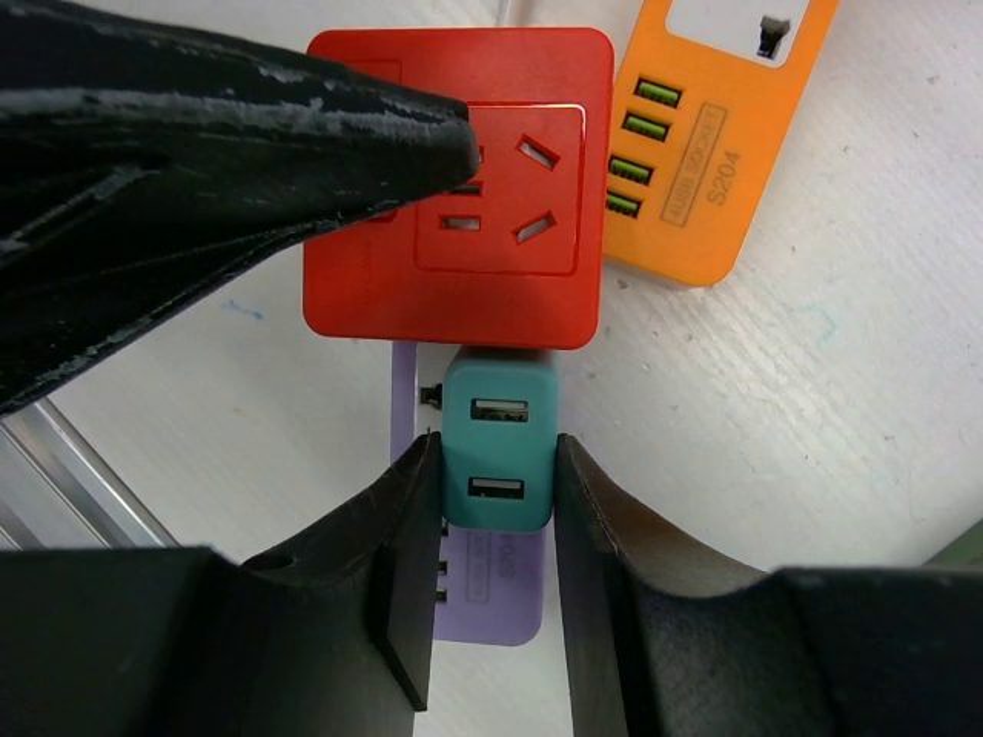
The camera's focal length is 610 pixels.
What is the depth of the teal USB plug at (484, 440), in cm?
13.5
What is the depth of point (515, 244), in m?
0.11
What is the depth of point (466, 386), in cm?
13.3
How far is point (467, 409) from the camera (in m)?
0.13
